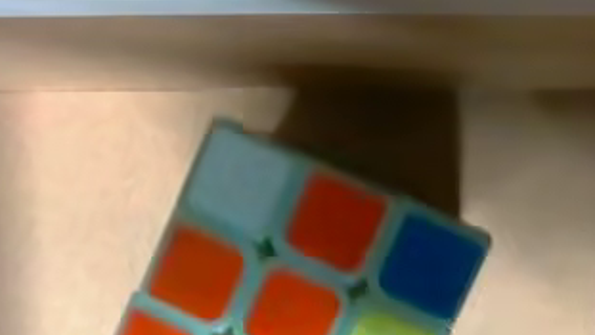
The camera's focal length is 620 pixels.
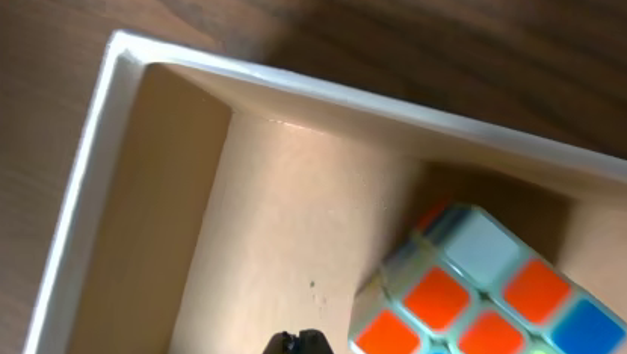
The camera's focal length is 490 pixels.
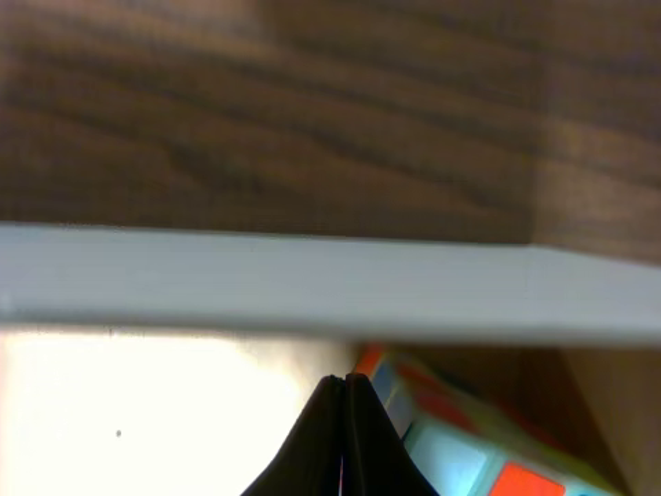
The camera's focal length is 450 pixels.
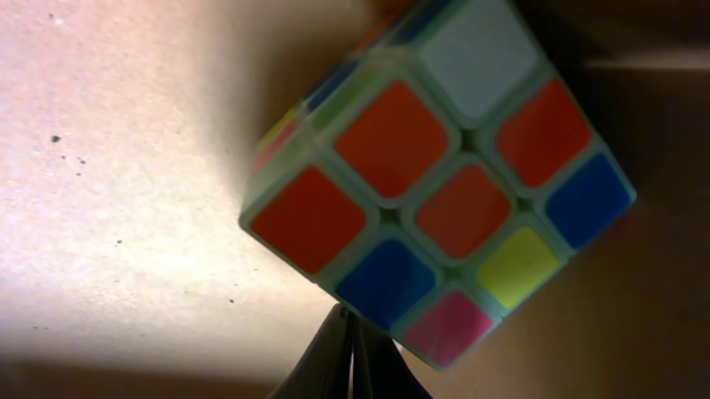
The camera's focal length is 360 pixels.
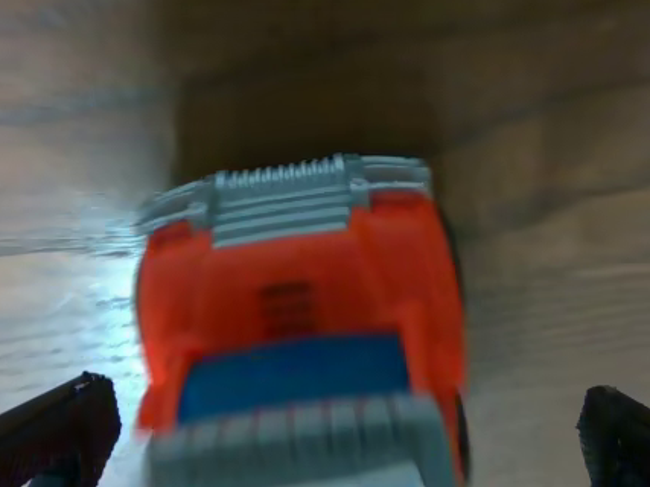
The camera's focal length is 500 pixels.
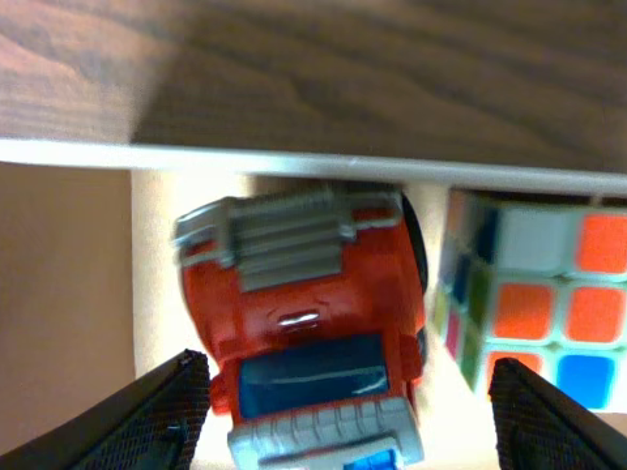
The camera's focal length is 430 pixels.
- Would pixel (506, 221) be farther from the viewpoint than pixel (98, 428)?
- yes
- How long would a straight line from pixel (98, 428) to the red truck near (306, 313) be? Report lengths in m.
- ~0.044 m
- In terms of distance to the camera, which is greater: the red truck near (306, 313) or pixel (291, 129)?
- It would be pixel (291, 129).
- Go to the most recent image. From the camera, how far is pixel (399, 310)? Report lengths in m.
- Looks like 0.096 m.
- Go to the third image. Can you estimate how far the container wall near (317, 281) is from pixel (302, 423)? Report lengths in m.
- Around 0.071 m.
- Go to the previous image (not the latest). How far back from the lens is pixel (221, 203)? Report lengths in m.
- I'd say 0.090 m.
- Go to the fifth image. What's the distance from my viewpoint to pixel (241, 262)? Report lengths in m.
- I'd say 0.081 m.
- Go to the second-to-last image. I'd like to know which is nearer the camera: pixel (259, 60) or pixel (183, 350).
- Closer: pixel (183, 350)
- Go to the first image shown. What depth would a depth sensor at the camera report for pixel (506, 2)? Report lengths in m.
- About 0.074 m.
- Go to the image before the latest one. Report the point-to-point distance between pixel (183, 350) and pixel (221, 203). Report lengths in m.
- Looks like 0.027 m.
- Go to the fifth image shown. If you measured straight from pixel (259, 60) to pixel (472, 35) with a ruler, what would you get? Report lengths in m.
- Somewhere around 0.045 m.
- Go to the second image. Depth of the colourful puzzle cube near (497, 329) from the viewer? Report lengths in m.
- 0.136 m from the camera.
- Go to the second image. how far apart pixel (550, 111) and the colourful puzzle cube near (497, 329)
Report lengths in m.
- Estimated: 0.100 m.
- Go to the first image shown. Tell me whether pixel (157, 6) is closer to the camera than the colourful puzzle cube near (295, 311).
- yes
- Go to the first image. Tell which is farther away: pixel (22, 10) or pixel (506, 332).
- Pixel (506, 332) sits farther back.
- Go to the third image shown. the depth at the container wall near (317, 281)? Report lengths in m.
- Its depth is about 0.143 m.
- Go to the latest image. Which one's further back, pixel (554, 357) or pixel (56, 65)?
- It's pixel (56, 65).
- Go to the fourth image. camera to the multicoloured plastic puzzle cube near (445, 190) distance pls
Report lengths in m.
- 0.067 m.
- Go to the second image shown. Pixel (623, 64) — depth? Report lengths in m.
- Maybe 0.195 m.
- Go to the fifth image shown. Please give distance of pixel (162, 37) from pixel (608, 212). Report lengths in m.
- That's roughly 0.109 m.
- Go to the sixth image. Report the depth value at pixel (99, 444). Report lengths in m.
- I'd say 0.064 m.
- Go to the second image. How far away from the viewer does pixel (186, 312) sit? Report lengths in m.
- I'd estimate 0.207 m.
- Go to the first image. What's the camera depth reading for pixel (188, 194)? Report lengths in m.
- Maybe 0.116 m.
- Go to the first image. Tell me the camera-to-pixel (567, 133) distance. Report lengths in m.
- Pixel (567, 133) sits about 0.160 m away.
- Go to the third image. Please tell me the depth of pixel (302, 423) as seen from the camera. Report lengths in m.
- Depth: 0.074 m.
